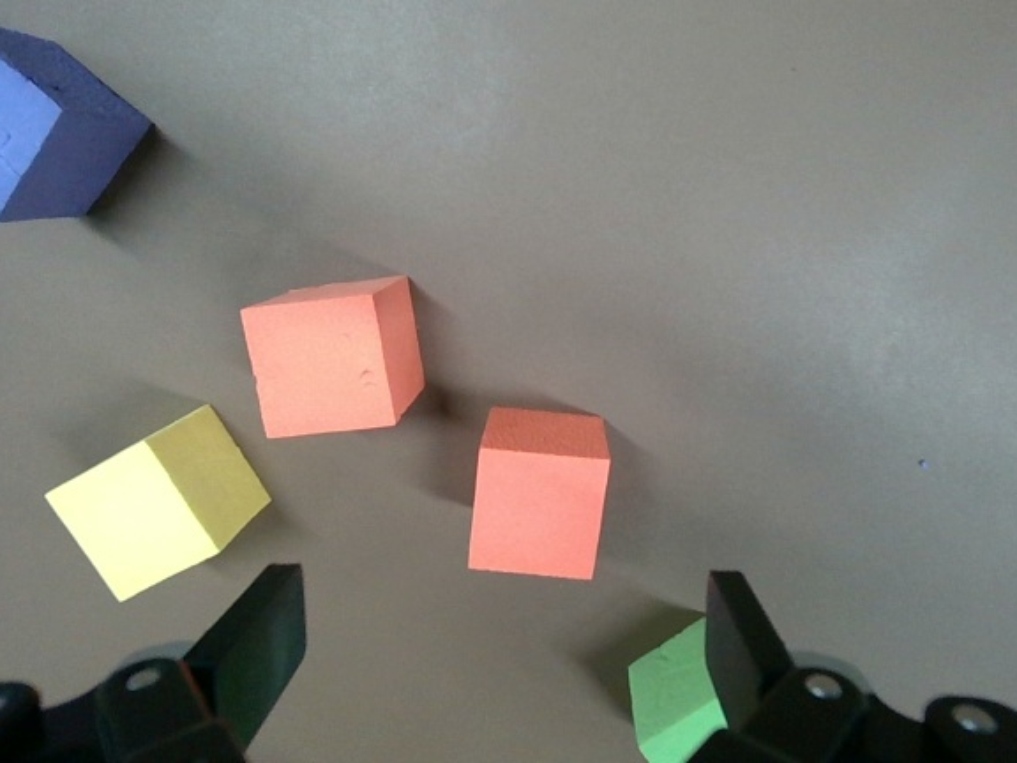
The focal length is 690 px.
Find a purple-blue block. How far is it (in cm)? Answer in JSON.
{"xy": [41, 124], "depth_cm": 28.0}
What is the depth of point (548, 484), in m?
0.312
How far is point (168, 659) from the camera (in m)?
0.111
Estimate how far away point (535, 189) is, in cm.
34.0
